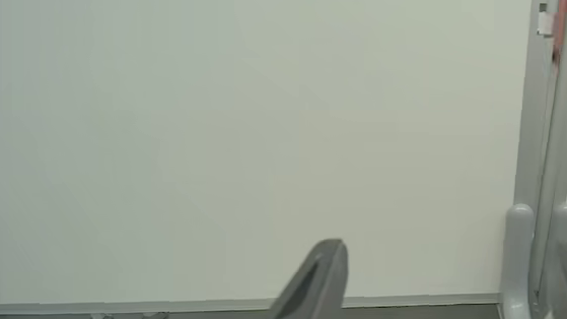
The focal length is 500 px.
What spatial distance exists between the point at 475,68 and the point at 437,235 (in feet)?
0.794

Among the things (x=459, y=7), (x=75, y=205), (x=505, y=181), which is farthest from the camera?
(x=75, y=205)

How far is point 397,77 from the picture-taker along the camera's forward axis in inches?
24.36

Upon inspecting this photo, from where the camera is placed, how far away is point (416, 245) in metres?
0.702

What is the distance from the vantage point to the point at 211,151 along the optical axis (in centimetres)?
71.0

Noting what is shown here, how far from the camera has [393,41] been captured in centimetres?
60.4

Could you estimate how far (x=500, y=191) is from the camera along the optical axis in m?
0.643

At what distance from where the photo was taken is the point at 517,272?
0.667 m

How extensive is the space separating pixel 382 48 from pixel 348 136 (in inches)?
4.79

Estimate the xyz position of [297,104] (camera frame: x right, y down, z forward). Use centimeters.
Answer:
(2.0, -6.9, 65.9)

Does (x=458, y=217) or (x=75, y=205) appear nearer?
(x=458, y=217)

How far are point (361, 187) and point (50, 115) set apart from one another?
0.402 m

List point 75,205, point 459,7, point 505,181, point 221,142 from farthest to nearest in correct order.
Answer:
point 75,205 → point 221,142 → point 505,181 → point 459,7

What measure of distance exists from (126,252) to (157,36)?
32.2 cm

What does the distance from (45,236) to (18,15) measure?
306 mm

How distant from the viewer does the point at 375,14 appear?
23.53 inches

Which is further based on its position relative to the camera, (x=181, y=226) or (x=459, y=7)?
(x=181, y=226)

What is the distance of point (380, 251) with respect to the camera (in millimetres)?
717

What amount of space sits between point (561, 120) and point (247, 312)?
60.4 centimetres

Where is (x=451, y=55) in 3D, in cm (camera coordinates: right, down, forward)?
(20.1, -12.8, 59.3)

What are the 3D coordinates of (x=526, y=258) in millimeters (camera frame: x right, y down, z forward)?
(345, 141, 655)

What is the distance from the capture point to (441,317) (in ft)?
2.555

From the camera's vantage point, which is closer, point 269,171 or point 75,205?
point 269,171
